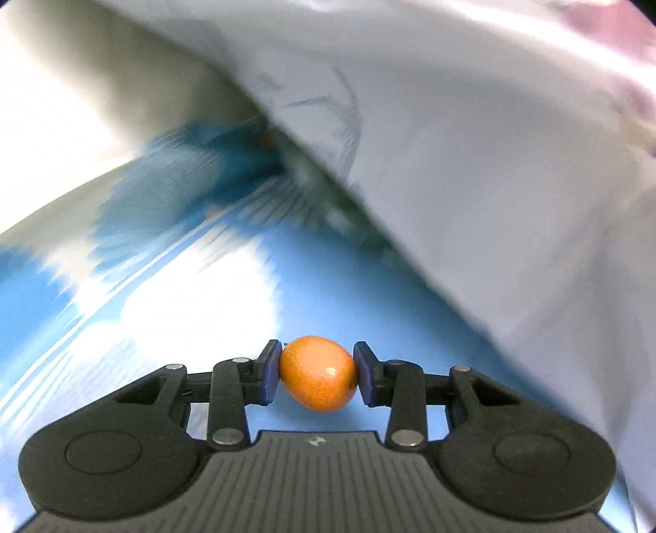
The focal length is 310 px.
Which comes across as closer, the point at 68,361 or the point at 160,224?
the point at 68,361

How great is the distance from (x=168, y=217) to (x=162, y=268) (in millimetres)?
55

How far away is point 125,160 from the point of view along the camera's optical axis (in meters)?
0.166

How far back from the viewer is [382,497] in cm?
4.2

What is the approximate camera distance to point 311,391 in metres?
0.108

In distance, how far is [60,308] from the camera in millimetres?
139

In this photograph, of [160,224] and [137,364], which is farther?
[160,224]

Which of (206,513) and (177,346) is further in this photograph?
(177,346)

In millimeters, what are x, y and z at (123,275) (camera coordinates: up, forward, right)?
(-1, 159, -120)

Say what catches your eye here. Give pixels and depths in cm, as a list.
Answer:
- blue patterned cloth (172, 295): 15.1 cm
- small oval orange kumquat (318, 373): 11.0 cm

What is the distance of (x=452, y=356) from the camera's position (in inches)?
5.40

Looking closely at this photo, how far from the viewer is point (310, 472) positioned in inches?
1.87

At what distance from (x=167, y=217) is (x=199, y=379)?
0.152 meters

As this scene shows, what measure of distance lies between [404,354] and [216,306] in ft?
0.318

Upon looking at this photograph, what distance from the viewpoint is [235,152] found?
0.768 ft

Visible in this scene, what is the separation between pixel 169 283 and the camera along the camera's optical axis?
156 mm

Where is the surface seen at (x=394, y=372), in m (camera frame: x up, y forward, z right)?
(-0.033, 0.097, 0.025)

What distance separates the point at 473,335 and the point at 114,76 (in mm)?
263
